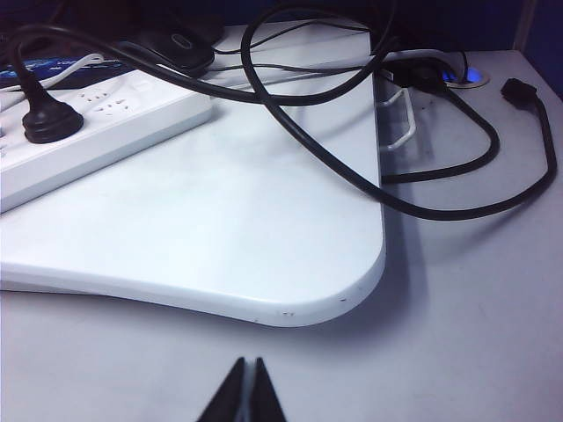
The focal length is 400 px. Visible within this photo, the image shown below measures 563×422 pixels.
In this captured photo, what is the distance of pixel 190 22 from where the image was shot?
0.537 metres

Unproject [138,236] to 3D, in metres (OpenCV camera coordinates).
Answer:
(-0.083, 0.015, 0.225)

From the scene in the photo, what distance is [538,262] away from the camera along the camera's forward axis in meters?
0.261

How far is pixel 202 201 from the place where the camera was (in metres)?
0.244

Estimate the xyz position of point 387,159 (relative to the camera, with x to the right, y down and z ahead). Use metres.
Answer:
(0.092, -0.046, 0.364)

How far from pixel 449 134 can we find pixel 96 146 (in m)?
0.312

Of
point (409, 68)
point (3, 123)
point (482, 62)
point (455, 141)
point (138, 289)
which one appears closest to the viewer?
point (138, 289)

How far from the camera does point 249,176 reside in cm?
26.0

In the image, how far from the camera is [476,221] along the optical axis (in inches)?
11.55

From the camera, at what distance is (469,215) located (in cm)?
27.1

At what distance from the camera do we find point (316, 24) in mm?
542

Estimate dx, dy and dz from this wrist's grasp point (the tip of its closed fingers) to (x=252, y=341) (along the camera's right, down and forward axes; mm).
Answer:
(-11, 37, 131)

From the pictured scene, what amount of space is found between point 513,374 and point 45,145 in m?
0.302

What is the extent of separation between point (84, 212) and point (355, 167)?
0.171 metres

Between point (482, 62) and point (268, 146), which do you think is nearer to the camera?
point (268, 146)

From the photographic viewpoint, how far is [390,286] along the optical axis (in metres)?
0.253

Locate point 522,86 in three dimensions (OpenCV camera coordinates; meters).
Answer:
(0.248, -0.129, 0.422)

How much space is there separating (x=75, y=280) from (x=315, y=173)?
149 mm

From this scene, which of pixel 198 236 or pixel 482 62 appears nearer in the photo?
pixel 198 236

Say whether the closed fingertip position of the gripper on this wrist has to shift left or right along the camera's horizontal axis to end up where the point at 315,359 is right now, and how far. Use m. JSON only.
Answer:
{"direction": "right", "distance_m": 0.024}

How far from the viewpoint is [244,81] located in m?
0.402

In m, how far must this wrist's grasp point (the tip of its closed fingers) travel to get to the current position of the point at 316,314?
0.087

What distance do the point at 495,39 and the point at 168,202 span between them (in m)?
0.509

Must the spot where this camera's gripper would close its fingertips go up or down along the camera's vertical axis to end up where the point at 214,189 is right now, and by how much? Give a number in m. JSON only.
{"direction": "up", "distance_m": 0.050}

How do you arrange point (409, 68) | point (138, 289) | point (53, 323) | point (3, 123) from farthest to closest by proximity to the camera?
point (409, 68), point (3, 123), point (53, 323), point (138, 289)

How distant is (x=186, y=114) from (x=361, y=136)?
0.132 metres

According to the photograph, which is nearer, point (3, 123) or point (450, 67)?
point (3, 123)
